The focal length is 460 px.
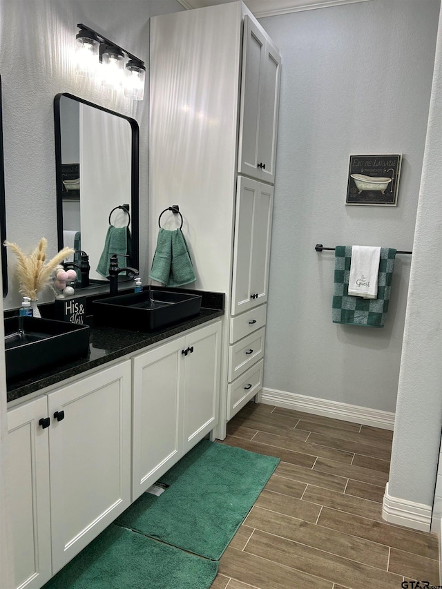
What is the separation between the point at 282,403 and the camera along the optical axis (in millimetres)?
3492

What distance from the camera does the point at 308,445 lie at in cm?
290

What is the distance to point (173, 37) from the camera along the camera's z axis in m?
2.66

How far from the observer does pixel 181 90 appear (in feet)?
8.86

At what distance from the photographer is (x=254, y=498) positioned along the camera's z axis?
2.30 meters

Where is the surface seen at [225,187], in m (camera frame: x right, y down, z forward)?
(0.03, -0.62, 2.65)

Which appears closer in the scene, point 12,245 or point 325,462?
point 12,245

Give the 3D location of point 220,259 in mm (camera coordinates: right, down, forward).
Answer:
(-2, -208, 2748)

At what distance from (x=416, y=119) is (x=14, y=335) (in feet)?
8.61

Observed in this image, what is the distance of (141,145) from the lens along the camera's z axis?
9.04 ft

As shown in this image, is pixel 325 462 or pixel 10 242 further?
pixel 325 462

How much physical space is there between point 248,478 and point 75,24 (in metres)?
2.43

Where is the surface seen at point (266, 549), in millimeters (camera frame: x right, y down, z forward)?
(196, 1092, 1954)

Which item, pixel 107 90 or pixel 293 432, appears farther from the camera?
pixel 293 432

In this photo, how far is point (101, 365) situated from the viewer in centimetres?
173

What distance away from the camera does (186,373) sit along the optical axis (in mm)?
2393

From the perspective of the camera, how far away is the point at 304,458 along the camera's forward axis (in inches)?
108

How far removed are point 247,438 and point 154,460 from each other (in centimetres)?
92

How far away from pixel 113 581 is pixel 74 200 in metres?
1.66

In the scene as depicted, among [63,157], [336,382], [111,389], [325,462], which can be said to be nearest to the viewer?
[111,389]

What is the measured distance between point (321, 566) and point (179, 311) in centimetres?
128

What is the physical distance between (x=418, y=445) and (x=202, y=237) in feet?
5.26

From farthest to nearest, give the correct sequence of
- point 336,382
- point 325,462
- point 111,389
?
point 336,382
point 325,462
point 111,389
